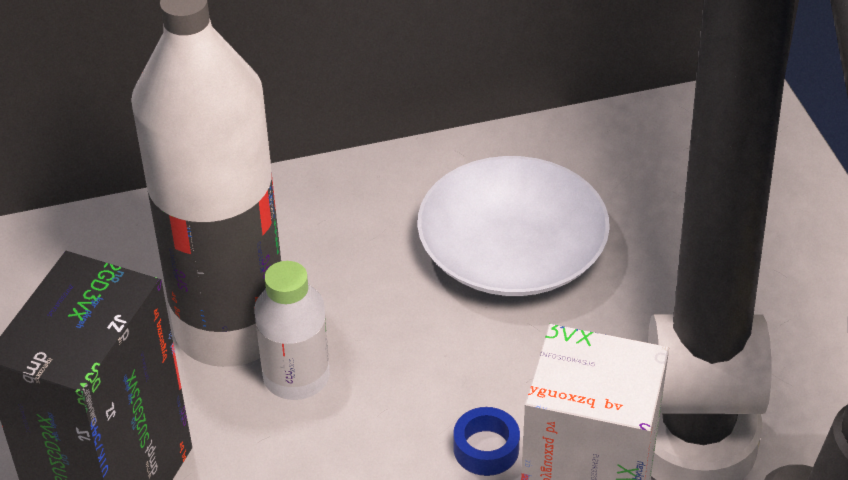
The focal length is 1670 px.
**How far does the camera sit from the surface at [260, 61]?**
1.33 m

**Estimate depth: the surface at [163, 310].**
1.09 m

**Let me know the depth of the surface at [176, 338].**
1.27 m

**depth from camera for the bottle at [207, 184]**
1.12 m

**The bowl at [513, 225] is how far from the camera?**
1.35 m

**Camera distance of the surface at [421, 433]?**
1.21 m

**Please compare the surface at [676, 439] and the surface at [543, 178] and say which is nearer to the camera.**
the surface at [676, 439]

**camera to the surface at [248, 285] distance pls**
1.20 m

